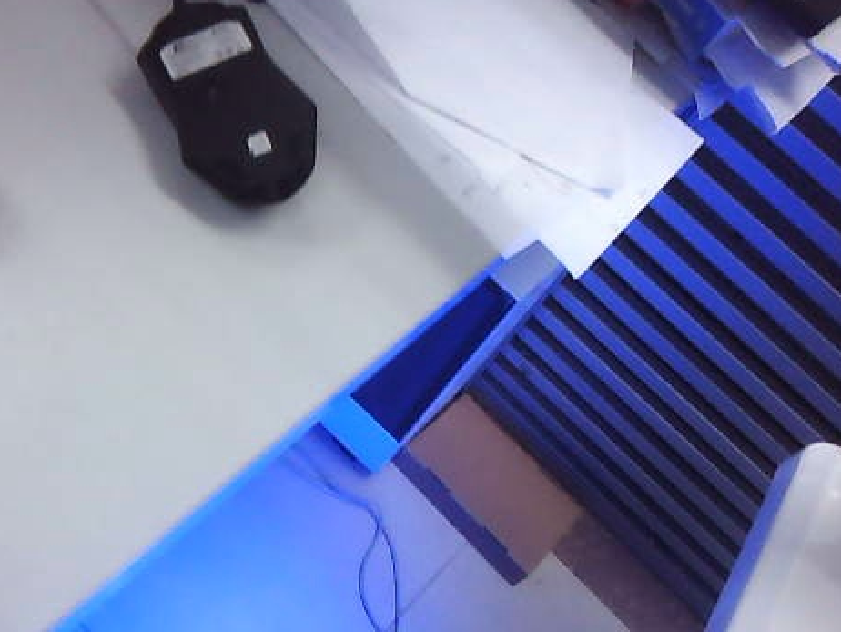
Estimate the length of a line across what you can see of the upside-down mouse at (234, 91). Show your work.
Actual span ≈ 6.2 cm
Edge pixels: (176, 133), (275, 62)
Apparent span = sqrt((275 - 176)^2 + (133 - 62)^2) = 122 px
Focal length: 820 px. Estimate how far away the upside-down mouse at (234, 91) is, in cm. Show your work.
Depth = focal length * actual span / apparent span = 820 * 6.2 / 122 = 41.7 cm
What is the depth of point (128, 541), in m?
0.32
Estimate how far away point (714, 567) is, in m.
1.28
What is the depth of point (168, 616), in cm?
106.3
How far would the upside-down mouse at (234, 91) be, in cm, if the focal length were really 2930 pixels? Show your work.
Depth = focal length * actual span / apparent span = 2930 * 6.2 / 122 = 148.9 cm
